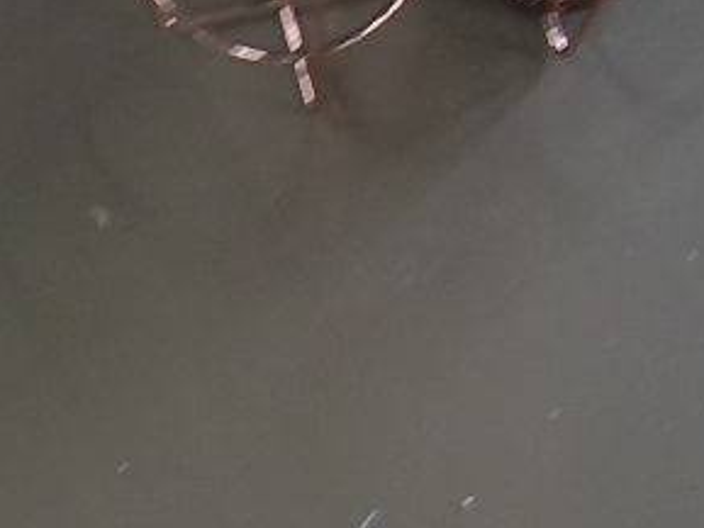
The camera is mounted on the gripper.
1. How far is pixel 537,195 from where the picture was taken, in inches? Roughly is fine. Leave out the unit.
16
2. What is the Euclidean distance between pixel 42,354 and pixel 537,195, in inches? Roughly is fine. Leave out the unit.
7
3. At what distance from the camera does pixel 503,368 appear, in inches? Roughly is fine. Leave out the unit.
15
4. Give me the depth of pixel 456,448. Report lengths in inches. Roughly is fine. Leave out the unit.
15
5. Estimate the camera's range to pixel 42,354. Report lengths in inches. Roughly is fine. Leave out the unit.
15
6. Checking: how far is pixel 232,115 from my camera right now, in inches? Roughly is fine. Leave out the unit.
16
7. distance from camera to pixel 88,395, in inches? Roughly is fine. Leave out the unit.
15
